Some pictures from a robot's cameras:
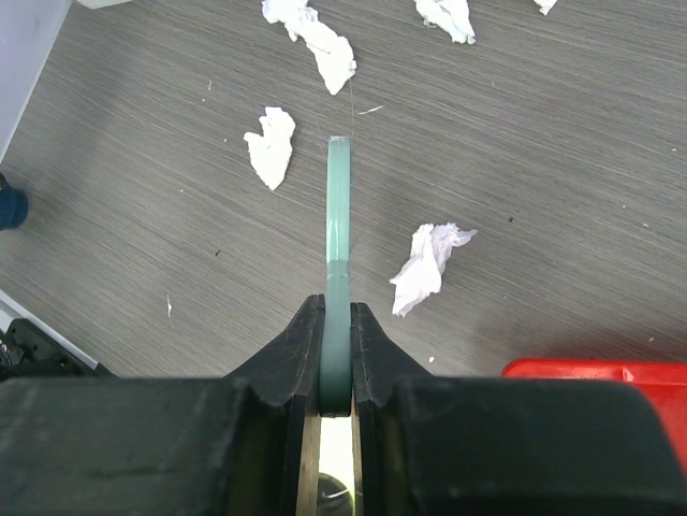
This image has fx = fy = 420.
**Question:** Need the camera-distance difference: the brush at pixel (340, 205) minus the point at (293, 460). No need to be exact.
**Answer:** ~10 centimetres

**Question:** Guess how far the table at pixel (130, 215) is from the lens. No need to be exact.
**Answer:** ~47 centimetres

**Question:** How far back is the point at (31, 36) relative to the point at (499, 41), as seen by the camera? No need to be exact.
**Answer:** ~16 centimetres

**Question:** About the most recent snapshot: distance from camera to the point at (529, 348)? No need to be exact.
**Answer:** ~35 centimetres

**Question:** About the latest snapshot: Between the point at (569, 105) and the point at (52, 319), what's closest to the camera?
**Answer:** the point at (569, 105)

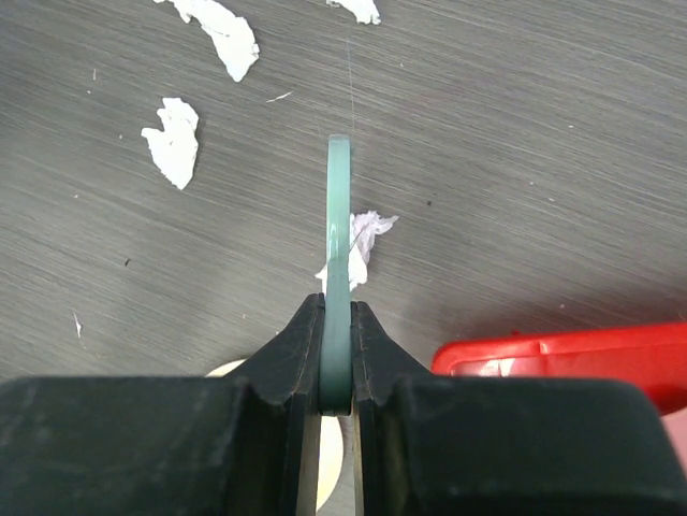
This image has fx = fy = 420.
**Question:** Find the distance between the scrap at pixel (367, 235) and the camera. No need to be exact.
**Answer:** ~36 centimetres

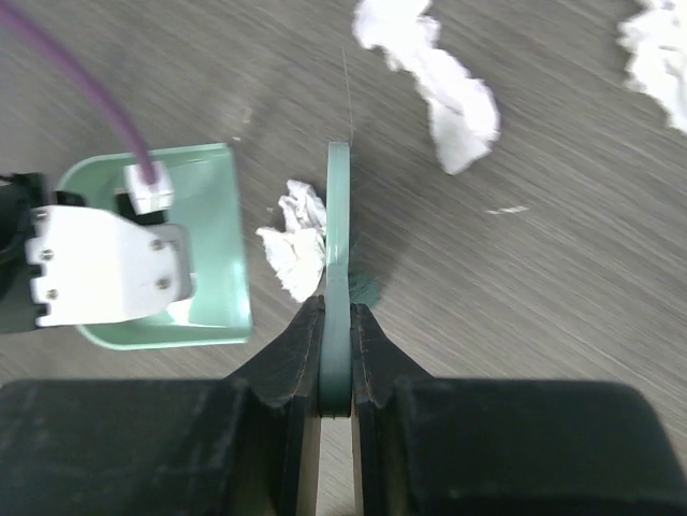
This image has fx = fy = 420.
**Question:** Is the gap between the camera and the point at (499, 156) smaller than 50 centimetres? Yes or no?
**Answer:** yes

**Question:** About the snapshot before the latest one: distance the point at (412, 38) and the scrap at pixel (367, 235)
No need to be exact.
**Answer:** ~18 centimetres

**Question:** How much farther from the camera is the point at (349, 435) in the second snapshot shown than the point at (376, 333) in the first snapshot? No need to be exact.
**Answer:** 26 centimetres

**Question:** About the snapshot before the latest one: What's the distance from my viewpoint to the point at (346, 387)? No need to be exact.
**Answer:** ~11 centimetres

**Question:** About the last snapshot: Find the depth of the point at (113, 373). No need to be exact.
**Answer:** ~35 centimetres

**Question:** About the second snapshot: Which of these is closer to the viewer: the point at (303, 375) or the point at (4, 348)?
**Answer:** the point at (303, 375)

